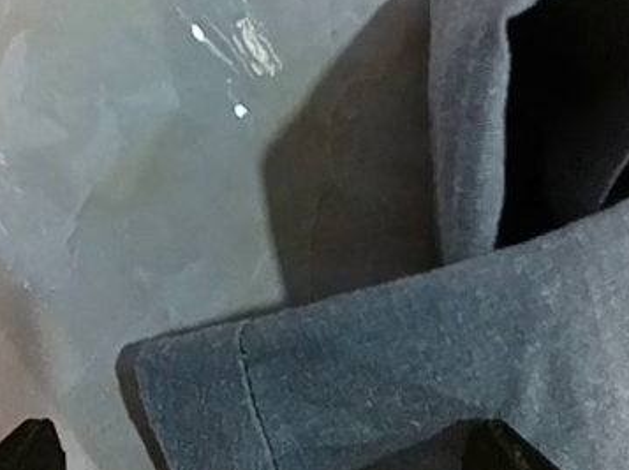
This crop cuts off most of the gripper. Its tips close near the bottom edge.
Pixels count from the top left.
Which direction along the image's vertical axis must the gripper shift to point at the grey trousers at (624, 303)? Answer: Up
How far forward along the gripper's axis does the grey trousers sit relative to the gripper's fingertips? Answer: 1.0 cm
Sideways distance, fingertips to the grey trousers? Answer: 6.5 cm right
